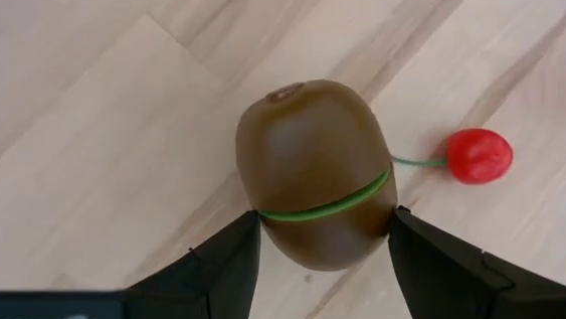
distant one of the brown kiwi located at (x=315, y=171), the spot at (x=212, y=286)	the brown kiwi located at (x=315, y=171)
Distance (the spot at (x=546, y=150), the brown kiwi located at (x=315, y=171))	13.8 centimeters
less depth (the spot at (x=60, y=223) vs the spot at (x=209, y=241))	the spot at (x=209, y=241)
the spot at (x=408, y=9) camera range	14.7 centimeters
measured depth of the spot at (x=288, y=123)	9.4 centimeters
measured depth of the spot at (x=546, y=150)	15.7 centimeters
